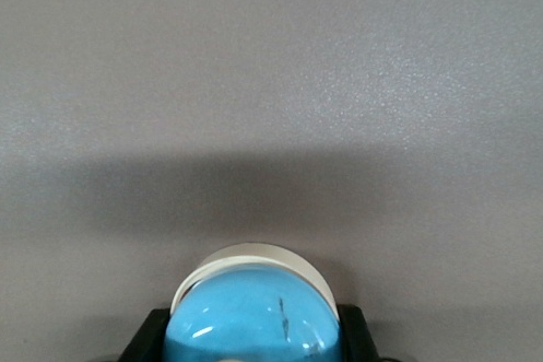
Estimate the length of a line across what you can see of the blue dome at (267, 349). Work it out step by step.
True size ≈ 5.4 cm
Opposite edges: (164, 349), (340, 349)
Apparent size = 340 − 164 = 176 px
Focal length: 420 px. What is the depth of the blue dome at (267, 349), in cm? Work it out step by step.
Distance from the camera = focal length × true size / apparent size = 420 × 5.4 / 176 = 12.9 cm
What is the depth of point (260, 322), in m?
0.12
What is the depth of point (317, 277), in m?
0.15
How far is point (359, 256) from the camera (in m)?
0.15
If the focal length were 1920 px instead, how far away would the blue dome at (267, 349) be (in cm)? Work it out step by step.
Distance from the camera = focal length × true size / apparent size = 1920 × 5.4 / 176 = 58.9 cm
